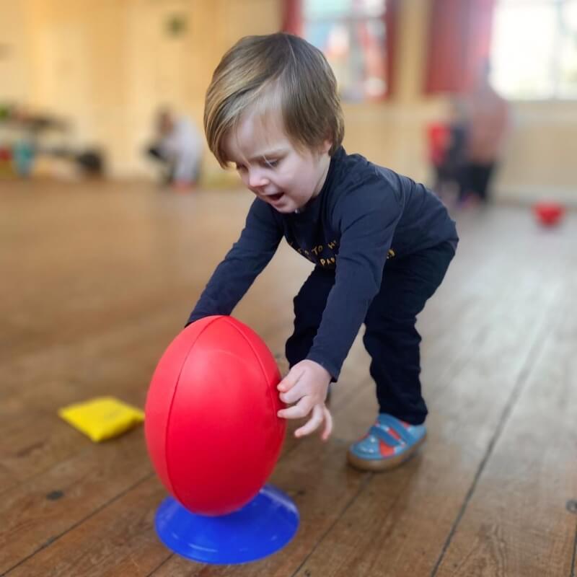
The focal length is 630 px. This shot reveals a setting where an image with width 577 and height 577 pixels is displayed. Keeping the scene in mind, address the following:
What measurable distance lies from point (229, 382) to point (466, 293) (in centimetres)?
191

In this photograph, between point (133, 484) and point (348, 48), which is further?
point (348, 48)

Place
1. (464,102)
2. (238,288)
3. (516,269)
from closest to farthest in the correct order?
1. (238,288)
2. (516,269)
3. (464,102)

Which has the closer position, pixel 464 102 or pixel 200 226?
pixel 200 226

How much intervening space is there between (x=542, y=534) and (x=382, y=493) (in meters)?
0.27

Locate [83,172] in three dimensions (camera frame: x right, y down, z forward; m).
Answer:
(-2.77, -1.57, 8.55)

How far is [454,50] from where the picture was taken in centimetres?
587

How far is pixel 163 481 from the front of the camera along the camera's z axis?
0.96m

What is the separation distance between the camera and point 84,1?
8.34 m

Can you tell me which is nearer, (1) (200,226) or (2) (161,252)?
(2) (161,252)

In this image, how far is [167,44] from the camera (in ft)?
25.4

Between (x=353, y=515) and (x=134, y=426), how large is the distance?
0.54 m

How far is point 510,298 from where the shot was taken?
255 centimetres

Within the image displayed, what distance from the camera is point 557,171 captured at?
5.85m

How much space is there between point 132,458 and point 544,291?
204 centimetres

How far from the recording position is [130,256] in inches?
127

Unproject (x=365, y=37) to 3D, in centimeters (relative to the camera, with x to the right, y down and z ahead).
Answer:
(76, -248, 626)

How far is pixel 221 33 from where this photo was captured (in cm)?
711

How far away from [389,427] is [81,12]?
859 cm

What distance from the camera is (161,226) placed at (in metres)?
4.21

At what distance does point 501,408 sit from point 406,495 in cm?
48

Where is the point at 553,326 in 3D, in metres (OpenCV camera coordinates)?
(0.92, 0.13, 2.19)

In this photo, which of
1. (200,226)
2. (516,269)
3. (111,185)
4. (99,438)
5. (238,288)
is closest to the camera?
(238,288)
